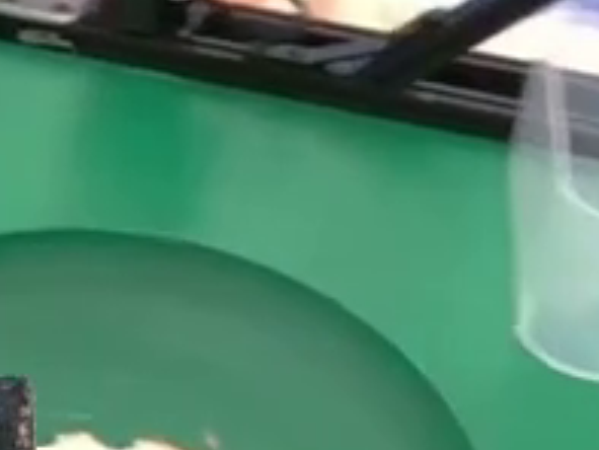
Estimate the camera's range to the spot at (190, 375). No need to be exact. roughly 36 centimetres
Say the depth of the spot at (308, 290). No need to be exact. roughly 37 centimetres
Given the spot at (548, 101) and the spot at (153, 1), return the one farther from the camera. the spot at (153, 1)
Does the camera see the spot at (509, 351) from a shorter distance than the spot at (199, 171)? yes
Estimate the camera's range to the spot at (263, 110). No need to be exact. roughly 55 centimetres
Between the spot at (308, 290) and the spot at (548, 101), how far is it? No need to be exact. roughly 16 centimetres
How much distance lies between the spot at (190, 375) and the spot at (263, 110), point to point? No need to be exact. roughly 23 centimetres
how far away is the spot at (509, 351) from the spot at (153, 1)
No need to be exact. roughly 28 centimetres
